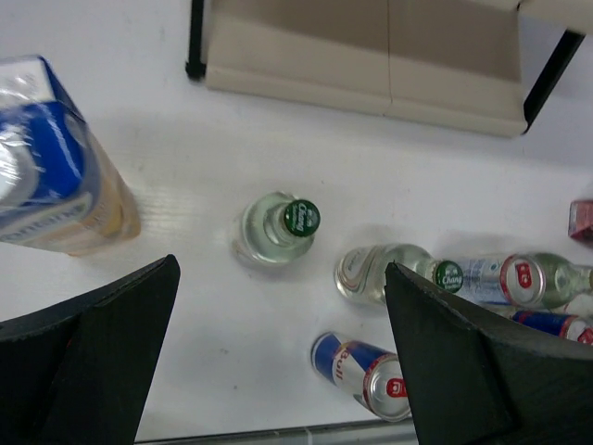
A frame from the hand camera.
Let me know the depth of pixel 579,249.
56.9 cm.
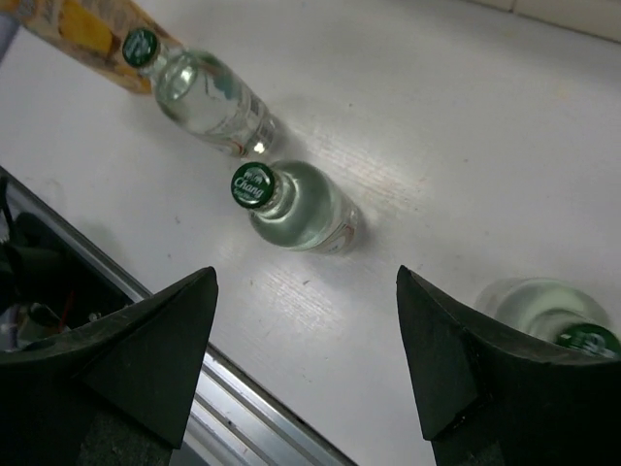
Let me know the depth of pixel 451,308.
10.1 cm.
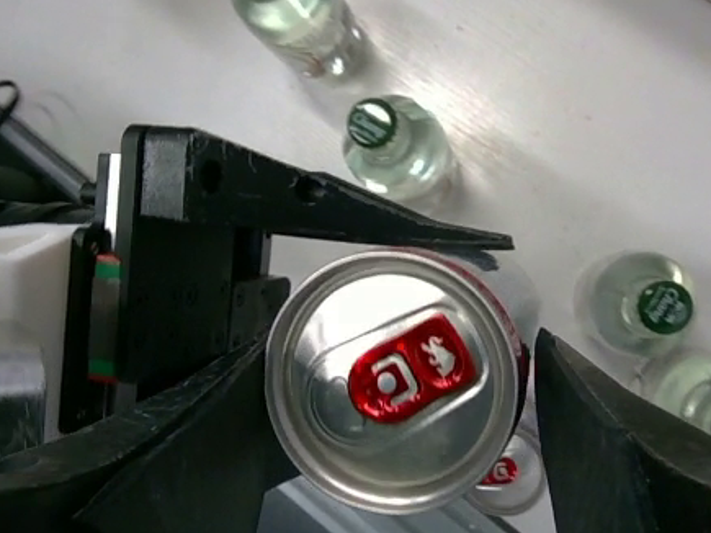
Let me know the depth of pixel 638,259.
35.1 cm.
